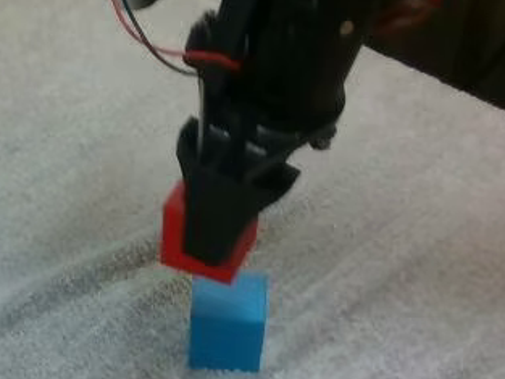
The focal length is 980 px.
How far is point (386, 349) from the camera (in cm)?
52.7
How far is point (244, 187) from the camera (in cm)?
40.6
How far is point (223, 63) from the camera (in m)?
0.38
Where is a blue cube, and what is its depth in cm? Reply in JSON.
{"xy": [228, 313], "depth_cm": 50.9}
